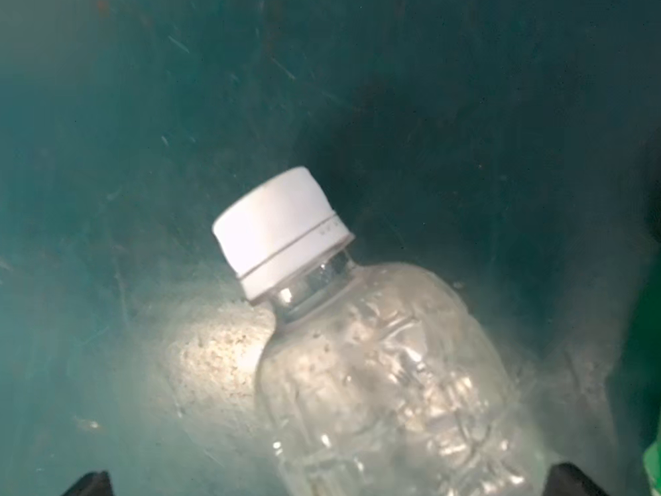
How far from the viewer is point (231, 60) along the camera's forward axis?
0.147 metres

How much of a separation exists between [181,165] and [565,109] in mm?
123

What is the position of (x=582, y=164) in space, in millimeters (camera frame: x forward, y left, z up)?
(127, -70, 22)

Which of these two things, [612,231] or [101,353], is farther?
[101,353]

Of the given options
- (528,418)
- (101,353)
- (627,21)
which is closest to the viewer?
(627,21)

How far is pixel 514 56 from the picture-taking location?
12.6 centimetres

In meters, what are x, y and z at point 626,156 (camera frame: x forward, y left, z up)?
(0.124, -0.080, 0.023)

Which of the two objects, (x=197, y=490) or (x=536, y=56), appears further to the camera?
(x=197, y=490)

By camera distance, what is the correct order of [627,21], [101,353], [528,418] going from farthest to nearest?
[101,353] > [528,418] > [627,21]

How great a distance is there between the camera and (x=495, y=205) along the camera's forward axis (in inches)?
5.31

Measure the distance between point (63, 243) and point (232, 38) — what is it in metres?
0.106

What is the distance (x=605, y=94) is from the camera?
12.2 centimetres

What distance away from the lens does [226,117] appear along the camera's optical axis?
0.151 metres

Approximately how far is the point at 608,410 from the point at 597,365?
0.045 ft

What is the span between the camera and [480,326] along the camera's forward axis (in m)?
0.142

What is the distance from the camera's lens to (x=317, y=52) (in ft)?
0.457

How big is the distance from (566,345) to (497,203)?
0.148ft

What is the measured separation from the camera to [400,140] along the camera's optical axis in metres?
0.138

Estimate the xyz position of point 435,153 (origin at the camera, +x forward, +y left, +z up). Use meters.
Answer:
(0.136, -0.031, 0.027)

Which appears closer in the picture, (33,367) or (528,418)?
(528,418)

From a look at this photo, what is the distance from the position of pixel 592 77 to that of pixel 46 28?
18.5 cm

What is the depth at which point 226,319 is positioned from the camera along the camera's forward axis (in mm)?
166

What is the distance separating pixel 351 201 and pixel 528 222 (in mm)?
53
